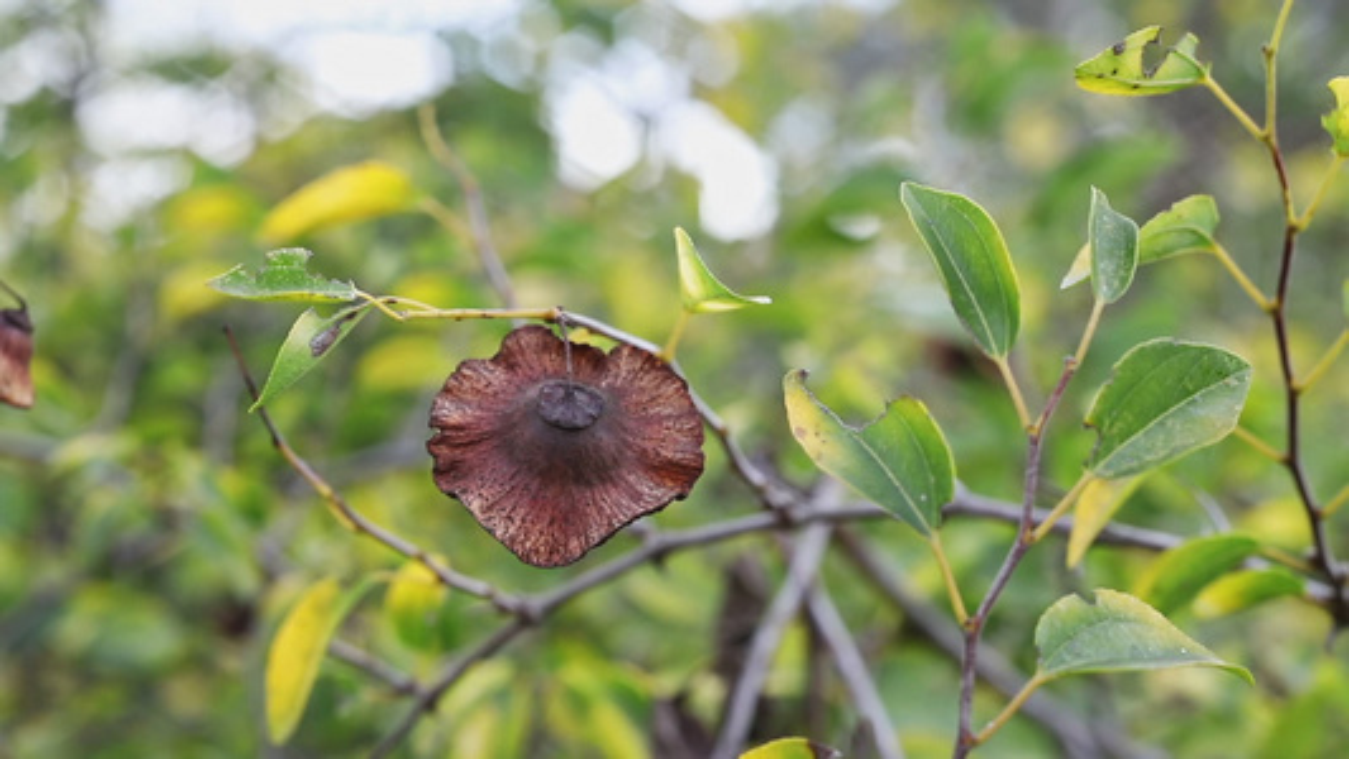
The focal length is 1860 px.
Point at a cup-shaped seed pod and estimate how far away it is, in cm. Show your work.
Location: (563, 444)
Edges: (426, 446), (702, 438)
Span in the image = sqrt((702 - 426)^2 + (446 - 438)^2) = 276 px
Actual span: about 2.6 cm
Depth = focal length * actual span / span in the image = 1860 * 2.6 / 276 = 17.5 cm
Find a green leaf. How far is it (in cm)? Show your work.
Location: (1117, 638)
Edges: (1036, 628), (1249, 671)
Span in the image = sqrt((1249 - 1036)^2 + (671 - 628)^2) = 217 px
Actual span: about 2.1 cm
Depth = focal length * actual span / span in the image = 1860 * 2.1 / 217 = 18.0 cm
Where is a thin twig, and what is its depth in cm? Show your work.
Location: (360, 517)
Edges: (226, 335), (517, 610)
Span in the image = sqrt((517 - 226)^2 + (610 - 335)^2) = 400 px
Actual span: about 4.6 cm
Depth = focal length * actual span / span in the image = 1860 * 4.6 / 400 = 21.4 cm
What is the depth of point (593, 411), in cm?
17.7
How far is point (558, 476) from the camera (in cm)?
17.4
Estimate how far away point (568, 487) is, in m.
0.174
